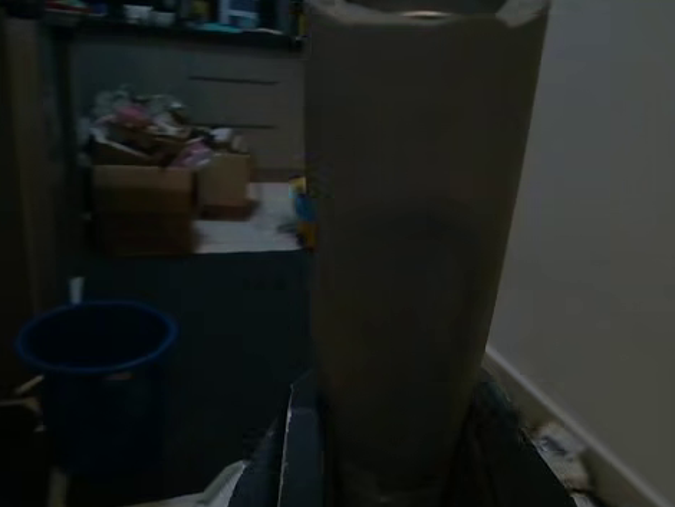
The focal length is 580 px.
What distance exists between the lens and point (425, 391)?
7.1cm

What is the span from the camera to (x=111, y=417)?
1026mm

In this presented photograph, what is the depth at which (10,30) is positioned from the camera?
39.91 inches

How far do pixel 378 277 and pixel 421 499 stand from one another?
3.7 cm

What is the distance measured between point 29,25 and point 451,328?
1.189 meters

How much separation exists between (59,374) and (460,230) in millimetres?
1032

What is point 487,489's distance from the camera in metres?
0.072

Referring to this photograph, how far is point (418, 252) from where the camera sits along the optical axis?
0.063m

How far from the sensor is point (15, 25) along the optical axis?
1.015 metres

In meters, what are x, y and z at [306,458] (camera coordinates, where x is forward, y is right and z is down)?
(0.071, -0.004, 0.025)

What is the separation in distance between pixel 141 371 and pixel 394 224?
1037mm

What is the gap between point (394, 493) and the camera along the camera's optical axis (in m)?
0.081

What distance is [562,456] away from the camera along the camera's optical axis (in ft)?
3.930

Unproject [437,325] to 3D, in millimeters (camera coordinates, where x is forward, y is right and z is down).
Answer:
(66, 11, 8)

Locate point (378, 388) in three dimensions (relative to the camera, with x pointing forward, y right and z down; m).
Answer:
(0.071, 0.005, 0.017)

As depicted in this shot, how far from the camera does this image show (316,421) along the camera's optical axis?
0.254 ft

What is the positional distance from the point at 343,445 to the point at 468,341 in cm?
2.4

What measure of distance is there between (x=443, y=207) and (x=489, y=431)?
1.37 inches
